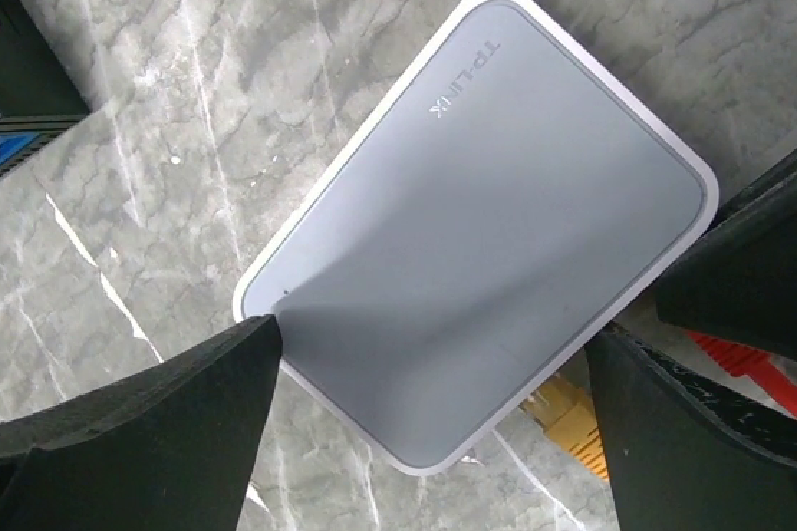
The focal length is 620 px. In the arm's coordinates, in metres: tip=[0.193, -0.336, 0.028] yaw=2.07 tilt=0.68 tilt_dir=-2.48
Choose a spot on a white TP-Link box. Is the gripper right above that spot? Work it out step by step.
White TP-Link box: pixel (483, 213)
Going straight down, the gripper lands at: (431, 332)
Gap right in the image ≈ 0.013 m
Gap up in the image ≈ 0.030 m
Image right, in the arm's axes = (cos(yaw), sin(yaw)) = (cos(2.07), sin(2.07)) = (-0.479, 0.878)
Image up, in the arm's axes = (-sin(yaw), cos(yaw)) = (-0.878, -0.479)
Move = gap right × image right + gap up × image up = 0.013 × (-0.479, 0.878) + 0.030 × (-0.878, -0.479) = (-0.033, -0.003) m
New position = tip + move = (0.193, -0.336) + (-0.033, -0.003) = (0.160, -0.339) m
Distance to move = √((-0.033)² + (-0.003)²) = 0.033 m
Lined up (within 0.02 m)? 0.033 ≥ 0.02, so no
